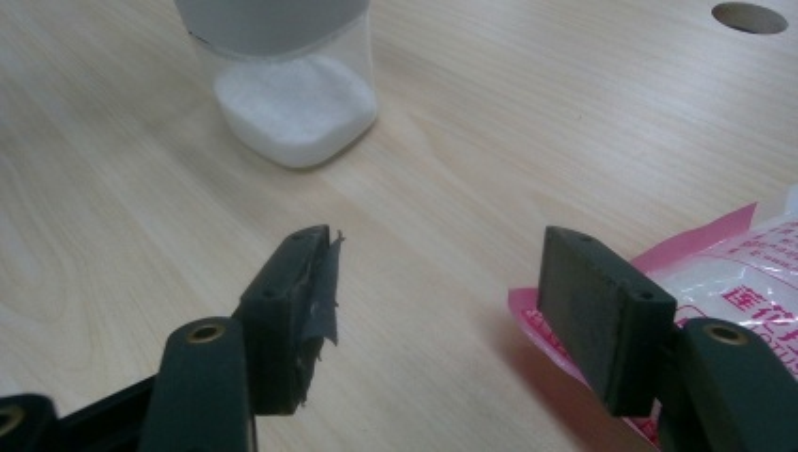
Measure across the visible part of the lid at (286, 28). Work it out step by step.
Physical size: about 6.7 cm
Edge pixels: (187, 28), (341, 28)
Apparent size = 341 - 187 = 154 px
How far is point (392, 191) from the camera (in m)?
0.208
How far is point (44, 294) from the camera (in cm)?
17.7
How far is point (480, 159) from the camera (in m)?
0.220
